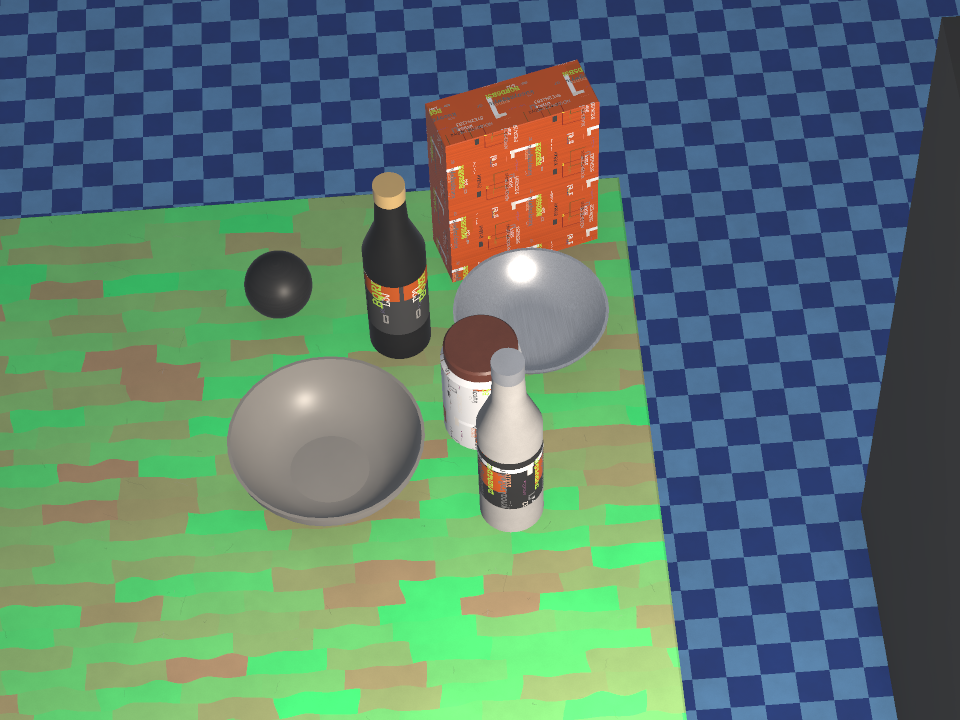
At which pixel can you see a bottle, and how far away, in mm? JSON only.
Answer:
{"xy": [510, 448], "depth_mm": 2451}

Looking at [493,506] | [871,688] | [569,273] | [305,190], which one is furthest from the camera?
[305,190]

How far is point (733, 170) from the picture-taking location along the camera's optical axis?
3.697 m

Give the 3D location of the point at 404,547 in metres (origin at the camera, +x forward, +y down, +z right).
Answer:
(2.558, 0.174, -0.070)

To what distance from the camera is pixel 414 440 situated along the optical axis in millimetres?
2580

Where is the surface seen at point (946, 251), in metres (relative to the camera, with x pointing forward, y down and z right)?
(2.718, -0.107, 0.459)

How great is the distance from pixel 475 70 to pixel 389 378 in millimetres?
1283

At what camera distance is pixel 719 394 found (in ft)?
11.436

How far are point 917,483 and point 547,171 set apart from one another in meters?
0.607

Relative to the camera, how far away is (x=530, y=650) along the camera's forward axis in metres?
2.491

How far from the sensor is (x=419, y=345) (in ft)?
8.780

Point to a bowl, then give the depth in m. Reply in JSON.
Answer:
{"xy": [538, 304], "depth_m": 2.712}

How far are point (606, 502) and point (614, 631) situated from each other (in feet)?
0.455

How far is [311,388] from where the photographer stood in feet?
8.620

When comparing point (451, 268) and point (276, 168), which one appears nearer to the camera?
point (451, 268)

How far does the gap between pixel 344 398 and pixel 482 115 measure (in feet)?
0.984

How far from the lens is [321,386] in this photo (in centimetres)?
262.8

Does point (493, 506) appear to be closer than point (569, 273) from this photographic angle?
Yes

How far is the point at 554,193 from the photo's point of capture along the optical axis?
2.678 metres
